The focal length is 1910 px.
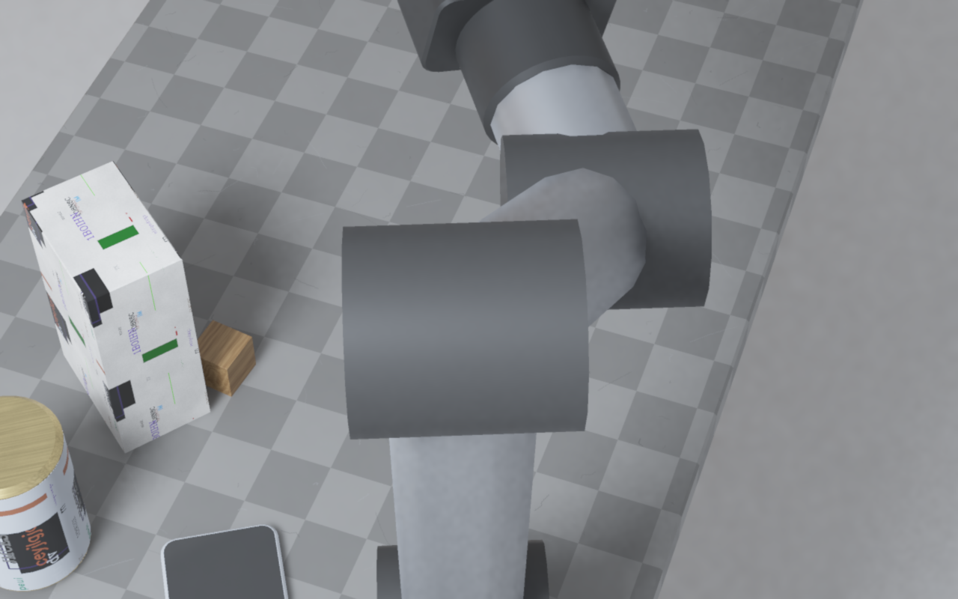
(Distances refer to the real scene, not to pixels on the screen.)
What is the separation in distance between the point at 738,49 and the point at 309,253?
0.381m

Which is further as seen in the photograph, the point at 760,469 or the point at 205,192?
the point at 760,469

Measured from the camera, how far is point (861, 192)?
7.839 feet

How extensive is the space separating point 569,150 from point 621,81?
59.1 centimetres

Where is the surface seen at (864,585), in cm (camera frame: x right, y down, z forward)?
(40.9, 30.4, 203.4)

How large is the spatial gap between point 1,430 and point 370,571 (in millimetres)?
240

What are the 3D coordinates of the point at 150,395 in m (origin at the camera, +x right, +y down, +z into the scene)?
(-0.208, 0.061, 1.214)

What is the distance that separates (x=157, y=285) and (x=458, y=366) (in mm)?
464

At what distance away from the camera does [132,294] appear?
3.731 ft

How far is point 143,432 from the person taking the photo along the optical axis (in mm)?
1236

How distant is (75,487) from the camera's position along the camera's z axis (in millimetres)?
1150

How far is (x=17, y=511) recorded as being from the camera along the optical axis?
1.106 meters

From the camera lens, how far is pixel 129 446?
123.8 centimetres

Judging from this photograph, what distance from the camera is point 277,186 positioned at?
4.559 ft

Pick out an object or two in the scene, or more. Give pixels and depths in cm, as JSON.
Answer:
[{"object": "box", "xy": [119, 304], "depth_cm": 113.7}]

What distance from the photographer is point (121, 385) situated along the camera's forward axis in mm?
1190

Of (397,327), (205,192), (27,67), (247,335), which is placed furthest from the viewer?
(27,67)

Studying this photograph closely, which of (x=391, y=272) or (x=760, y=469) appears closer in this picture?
(x=391, y=272)
